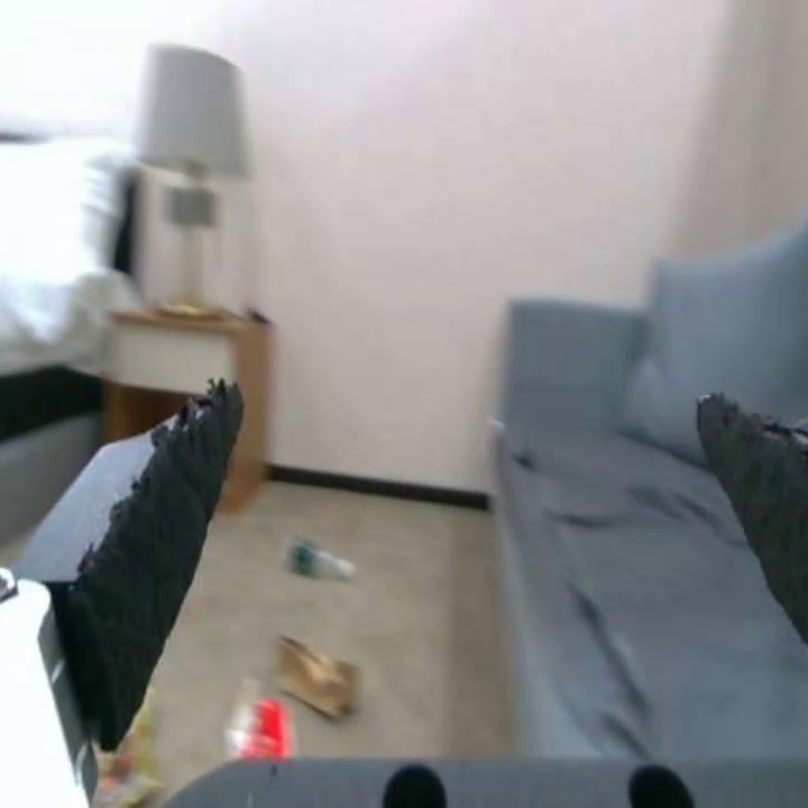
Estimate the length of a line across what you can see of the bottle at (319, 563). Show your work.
Actual size ~ 17.0 cm
Edge pixels: (288, 551), (351, 576)
Apparent size = sqrt((351 - 288)**2 + (576 - 551)**2) = 68 px
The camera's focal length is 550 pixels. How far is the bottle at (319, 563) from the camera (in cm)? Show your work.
Distance = focal length * actual size / apparent size = 550 * 17.0 / 68 = 137.5 cm
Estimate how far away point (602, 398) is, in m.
1.722
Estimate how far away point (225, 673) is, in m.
1.035
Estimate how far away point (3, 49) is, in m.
1.957
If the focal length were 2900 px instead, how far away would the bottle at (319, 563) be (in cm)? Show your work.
Distance = focal length * actual size / apparent size = 2900 * 17.0 / 68 = 725.0 cm
